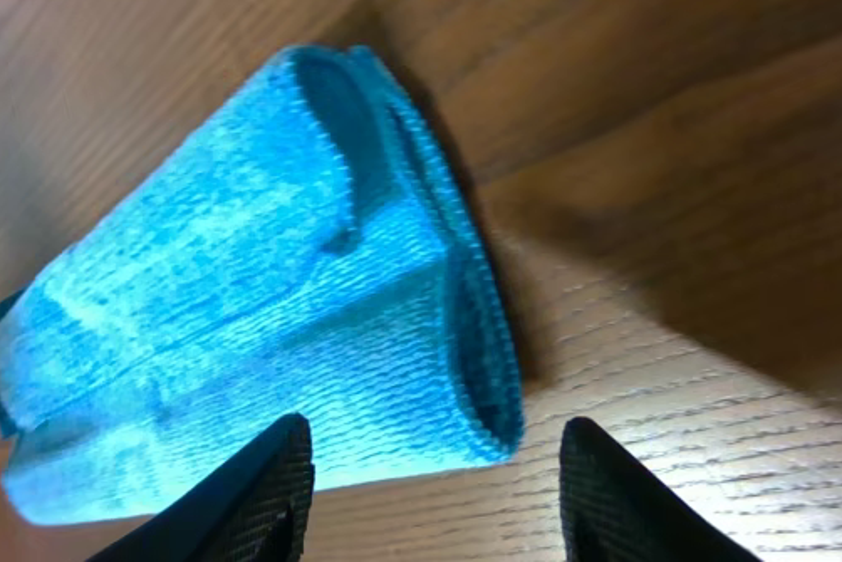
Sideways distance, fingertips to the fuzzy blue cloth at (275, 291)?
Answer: Around 4.5 centimeters to the left.
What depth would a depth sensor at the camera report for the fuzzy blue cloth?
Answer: The fuzzy blue cloth sits about 15.4 centimeters away.
